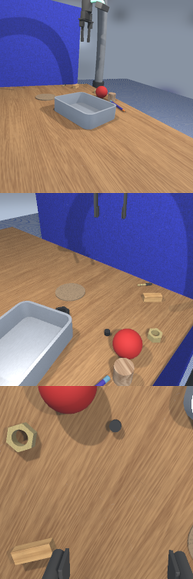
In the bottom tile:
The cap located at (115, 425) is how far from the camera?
16 in
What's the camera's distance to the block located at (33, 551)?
18 in
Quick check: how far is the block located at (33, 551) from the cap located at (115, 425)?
8 in
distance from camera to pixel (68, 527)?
18 in
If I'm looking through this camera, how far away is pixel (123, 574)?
18 in
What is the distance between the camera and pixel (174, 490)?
17 in
